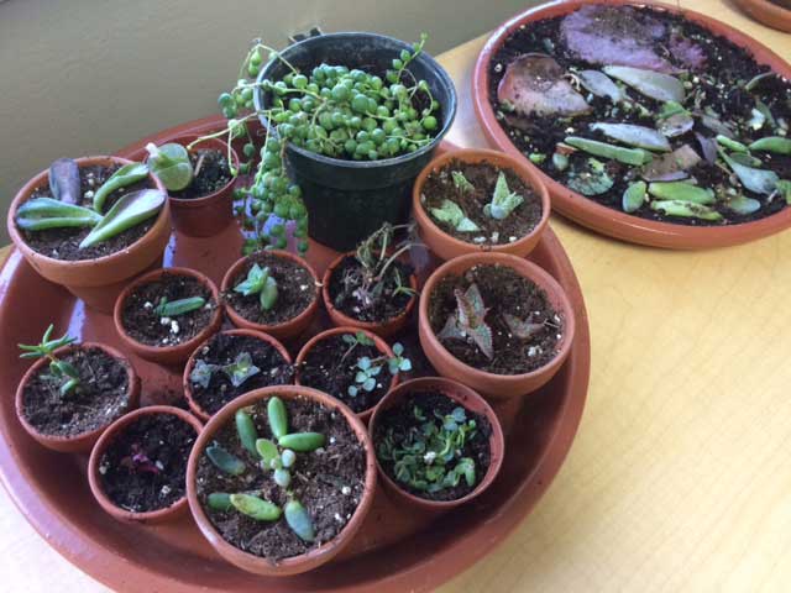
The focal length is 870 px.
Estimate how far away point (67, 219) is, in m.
0.405
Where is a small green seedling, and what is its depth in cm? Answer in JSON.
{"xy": [56, 365], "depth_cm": 38.6}
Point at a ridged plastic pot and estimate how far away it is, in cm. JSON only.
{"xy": [357, 180], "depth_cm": 41.4}
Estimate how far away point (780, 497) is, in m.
0.403
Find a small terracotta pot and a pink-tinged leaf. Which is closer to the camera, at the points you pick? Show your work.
Small terracotta pot: at (313, 554), depth: about 33.0 cm
Pink-tinged leaf: at (616, 37), depth: about 58.4 cm
Compare the depths: 33.0 < 58.4
Closer to the camera: small terracotta pot
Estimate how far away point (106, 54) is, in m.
0.501
